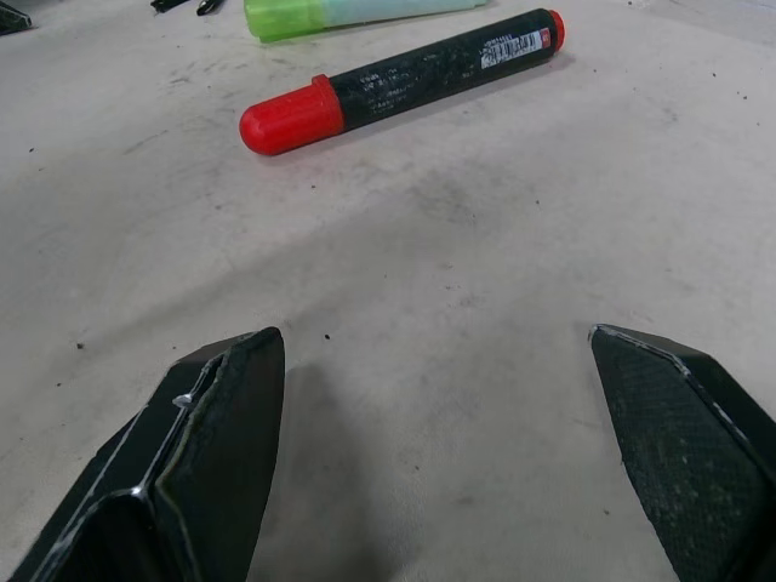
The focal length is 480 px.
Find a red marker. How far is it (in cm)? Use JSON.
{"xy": [400, 80], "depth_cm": 16.6}
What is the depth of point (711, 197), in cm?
13.0
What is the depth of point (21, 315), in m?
0.126
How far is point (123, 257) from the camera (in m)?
0.137
